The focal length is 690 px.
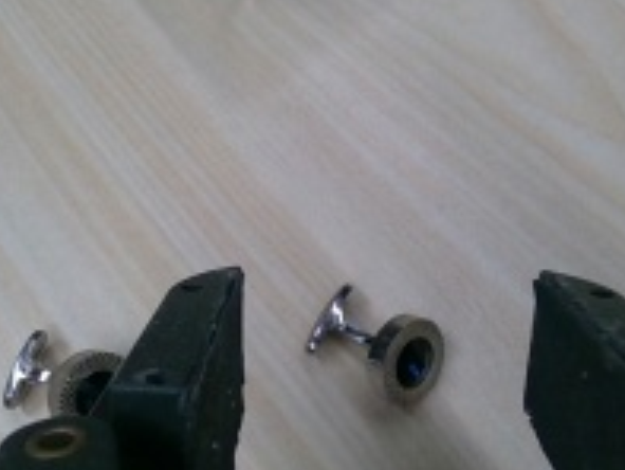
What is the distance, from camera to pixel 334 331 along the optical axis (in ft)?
0.50

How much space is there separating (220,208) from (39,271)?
0.04 m

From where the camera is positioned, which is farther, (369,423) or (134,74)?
(134,74)

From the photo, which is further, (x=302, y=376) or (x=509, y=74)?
(x=509, y=74)

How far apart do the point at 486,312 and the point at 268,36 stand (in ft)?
0.30

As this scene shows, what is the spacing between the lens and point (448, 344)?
14.8cm

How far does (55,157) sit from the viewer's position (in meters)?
0.17

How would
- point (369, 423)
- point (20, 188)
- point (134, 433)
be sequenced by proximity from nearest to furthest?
point (134, 433) < point (369, 423) < point (20, 188)

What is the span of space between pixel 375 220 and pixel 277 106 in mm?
40

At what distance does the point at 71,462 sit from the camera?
2.48 inches

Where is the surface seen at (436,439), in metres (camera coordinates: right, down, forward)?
(0.026, 0.043, 0.141)

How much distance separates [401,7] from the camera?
0.606ft

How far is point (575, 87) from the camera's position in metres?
0.17

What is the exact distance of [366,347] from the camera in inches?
5.86

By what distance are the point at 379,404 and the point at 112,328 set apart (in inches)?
2.44

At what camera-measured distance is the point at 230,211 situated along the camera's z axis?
0.17 m

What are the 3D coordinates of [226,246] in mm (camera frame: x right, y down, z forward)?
(-20, 3, 161)

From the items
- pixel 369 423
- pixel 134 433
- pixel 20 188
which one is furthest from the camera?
pixel 20 188

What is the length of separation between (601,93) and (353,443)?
10.4cm

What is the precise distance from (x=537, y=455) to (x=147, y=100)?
0.13 meters

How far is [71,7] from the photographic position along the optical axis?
193 mm

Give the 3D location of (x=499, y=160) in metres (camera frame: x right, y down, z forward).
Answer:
(0.045, -0.018, 0.165)

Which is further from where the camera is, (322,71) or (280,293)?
(322,71)
